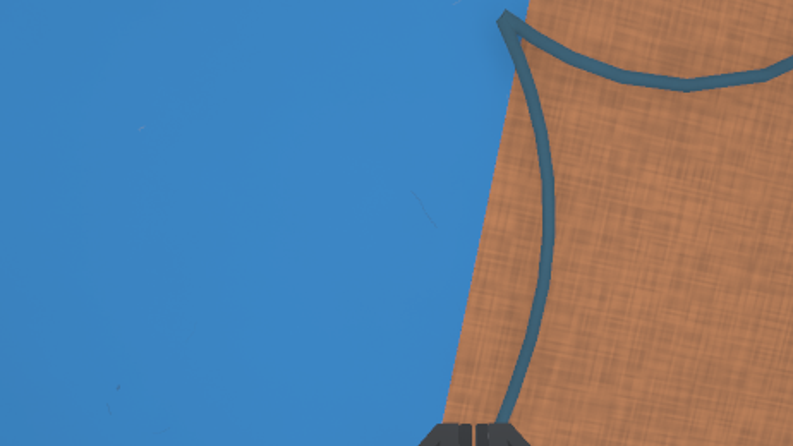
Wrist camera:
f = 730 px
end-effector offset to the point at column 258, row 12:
left: 6 cm / up: 8 cm / forward: 11 cm
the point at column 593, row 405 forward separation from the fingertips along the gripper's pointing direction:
10 cm
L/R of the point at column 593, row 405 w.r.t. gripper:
right
